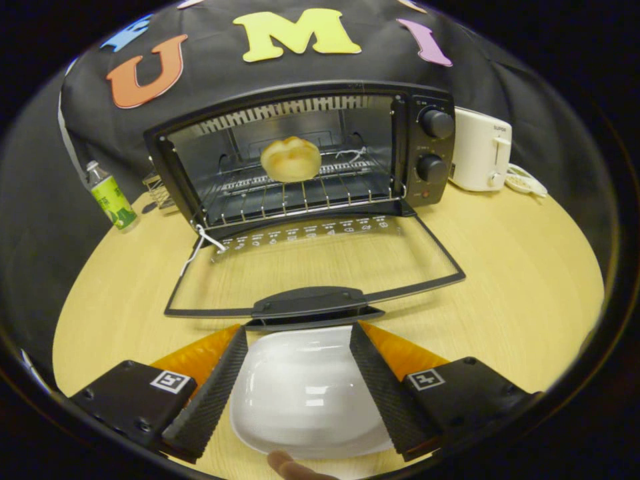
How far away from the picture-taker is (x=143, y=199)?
48.4cm

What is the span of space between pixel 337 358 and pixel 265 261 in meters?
0.145

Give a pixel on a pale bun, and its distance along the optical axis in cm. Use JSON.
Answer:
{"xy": [291, 159], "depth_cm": 20.6}

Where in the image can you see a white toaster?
(480,149)

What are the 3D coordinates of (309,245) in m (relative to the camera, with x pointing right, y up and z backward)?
(-0.013, -0.007, -0.256)

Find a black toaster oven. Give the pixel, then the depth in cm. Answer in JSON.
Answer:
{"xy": [430, 144], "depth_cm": 19.2}

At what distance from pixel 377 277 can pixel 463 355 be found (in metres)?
0.123

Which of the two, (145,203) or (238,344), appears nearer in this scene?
(238,344)

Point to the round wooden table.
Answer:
(520, 267)

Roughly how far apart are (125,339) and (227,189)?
0.286 metres

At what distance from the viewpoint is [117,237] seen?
352 mm

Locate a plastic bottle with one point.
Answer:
(111, 197)

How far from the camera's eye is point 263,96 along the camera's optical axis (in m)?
0.144

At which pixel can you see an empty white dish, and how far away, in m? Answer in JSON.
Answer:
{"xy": [303, 394], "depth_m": 0.121}

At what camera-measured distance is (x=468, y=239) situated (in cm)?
23.2

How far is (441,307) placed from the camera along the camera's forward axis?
0.556 feet

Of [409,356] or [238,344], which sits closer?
[409,356]

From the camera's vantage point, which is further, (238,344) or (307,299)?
(307,299)

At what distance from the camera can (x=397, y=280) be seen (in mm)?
200

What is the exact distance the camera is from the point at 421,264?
0.695 ft

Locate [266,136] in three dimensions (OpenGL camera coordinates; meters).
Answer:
(-0.096, 0.228, -0.363)

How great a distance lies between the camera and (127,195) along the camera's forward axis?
0.521 metres

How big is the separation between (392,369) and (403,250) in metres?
0.170
